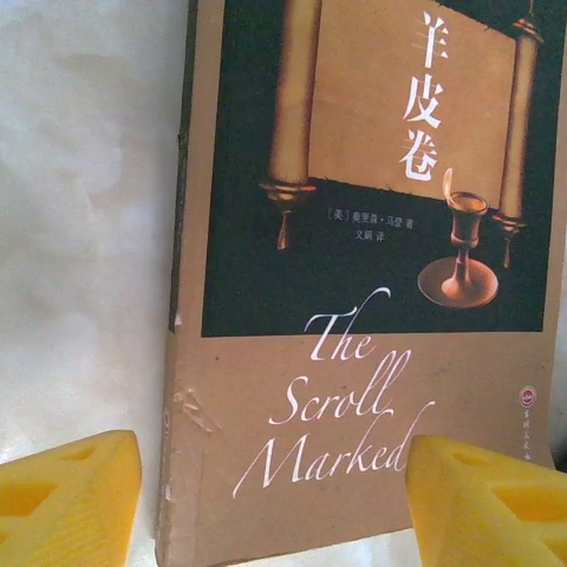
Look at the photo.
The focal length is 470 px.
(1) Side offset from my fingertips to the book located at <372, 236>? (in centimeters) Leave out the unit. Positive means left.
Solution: -2.9
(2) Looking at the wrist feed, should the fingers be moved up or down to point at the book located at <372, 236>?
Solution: up
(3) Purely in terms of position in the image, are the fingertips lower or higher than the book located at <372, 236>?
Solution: lower
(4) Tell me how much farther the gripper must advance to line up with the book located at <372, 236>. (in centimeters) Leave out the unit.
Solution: 6.2
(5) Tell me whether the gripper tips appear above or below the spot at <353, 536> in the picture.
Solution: above
